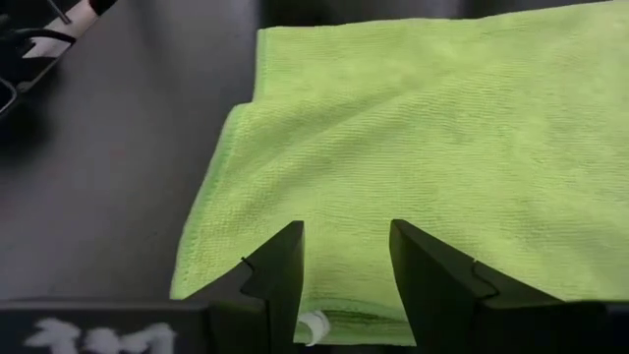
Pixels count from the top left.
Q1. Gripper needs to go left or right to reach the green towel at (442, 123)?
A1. right

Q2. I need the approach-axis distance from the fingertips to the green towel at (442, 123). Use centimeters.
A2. Estimated 6.6 cm.

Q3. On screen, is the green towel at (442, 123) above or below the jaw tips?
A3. In the image, the green towel at (442, 123) is above the jaw tips.

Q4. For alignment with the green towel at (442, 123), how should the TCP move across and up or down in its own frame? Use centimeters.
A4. Move the gripper 5.4 cm right and 2.5 cm up.

